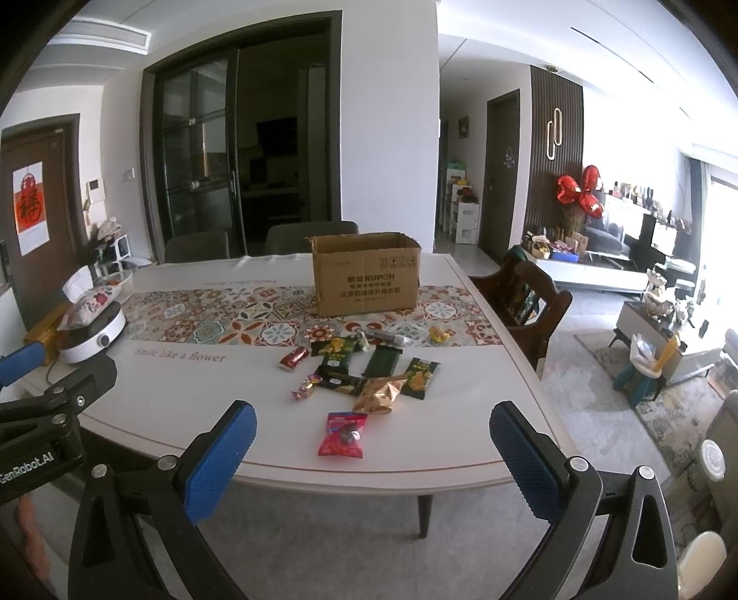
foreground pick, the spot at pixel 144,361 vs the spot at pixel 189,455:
the spot at pixel 189,455
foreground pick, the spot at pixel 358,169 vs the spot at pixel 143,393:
the spot at pixel 143,393
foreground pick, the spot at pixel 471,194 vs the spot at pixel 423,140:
the spot at pixel 423,140
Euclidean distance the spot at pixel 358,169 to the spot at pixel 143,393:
5.2 ft
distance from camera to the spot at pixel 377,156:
4.9 ft
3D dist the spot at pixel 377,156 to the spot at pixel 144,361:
5.1 ft
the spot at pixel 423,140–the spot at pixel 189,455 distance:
5.9 ft
